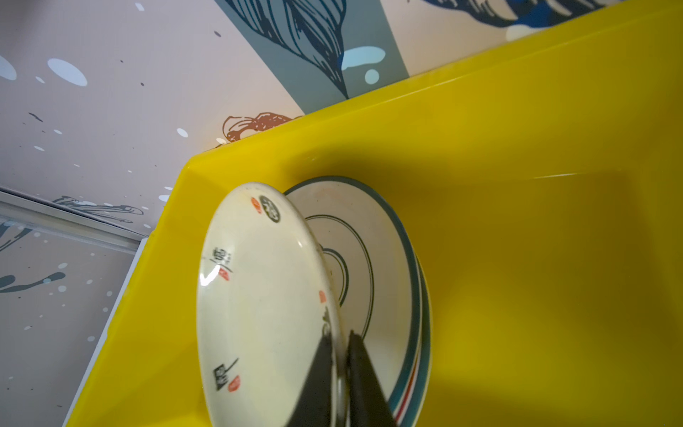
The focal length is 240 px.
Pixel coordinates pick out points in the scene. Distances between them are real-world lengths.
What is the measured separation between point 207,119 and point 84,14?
88 mm

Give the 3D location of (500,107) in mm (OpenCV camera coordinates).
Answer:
(81, -48, 121)

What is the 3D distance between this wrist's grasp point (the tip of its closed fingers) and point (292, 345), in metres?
0.051

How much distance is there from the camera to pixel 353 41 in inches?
5.85

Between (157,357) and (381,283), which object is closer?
(381,283)

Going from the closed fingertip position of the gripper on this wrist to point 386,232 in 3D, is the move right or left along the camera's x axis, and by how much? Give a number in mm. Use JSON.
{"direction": "right", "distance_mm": 30}

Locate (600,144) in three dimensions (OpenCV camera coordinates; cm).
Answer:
(13.9, -3.3, 12.8)

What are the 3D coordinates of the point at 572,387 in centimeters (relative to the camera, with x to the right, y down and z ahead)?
(11.6, 8.3, 11.9)

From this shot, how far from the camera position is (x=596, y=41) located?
9.1 centimetres

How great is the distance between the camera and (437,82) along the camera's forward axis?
0.118 metres

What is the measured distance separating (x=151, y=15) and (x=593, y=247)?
0.291 m

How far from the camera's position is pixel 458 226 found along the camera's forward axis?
0.175 m

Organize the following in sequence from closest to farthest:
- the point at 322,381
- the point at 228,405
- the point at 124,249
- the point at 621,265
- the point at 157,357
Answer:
the point at 322,381
the point at 621,265
the point at 228,405
the point at 157,357
the point at 124,249

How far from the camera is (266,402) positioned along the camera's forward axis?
0.141 metres

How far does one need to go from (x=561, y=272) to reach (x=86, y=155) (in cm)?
46.7

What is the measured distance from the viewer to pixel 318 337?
12.1cm

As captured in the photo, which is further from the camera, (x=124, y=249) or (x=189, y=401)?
(x=124, y=249)

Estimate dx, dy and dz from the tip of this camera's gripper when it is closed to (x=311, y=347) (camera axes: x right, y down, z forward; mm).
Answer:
(-14, 16, 29)

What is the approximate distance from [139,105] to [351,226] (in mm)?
215

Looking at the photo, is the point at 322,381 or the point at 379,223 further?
the point at 379,223

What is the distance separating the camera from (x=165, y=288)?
0.741 ft

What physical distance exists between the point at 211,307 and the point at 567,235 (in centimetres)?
23.9

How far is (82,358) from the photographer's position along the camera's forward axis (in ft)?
1.492

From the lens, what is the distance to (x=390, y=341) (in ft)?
0.431

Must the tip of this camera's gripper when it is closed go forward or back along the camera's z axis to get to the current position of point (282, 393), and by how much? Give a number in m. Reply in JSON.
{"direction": "back", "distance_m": 0.029}

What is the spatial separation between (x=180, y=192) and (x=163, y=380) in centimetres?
16.3

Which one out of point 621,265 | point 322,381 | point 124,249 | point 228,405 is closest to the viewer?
point 322,381
